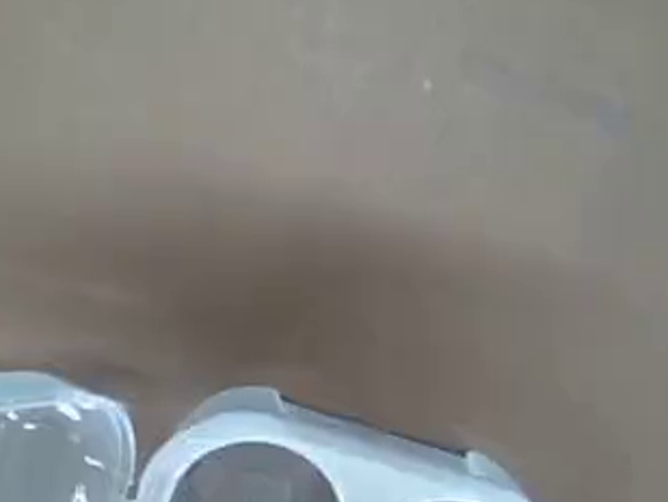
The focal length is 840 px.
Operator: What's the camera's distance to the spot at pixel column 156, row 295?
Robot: 21.0 cm
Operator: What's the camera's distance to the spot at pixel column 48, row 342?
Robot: 21.0 cm
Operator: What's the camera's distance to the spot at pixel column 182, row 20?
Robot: 20.5 cm
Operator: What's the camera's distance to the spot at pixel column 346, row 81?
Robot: 20.8 cm
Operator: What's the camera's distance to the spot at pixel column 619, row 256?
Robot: 21.4 cm
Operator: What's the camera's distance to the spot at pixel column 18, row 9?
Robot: 20.3 cm
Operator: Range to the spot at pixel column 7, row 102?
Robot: 20.5 cm
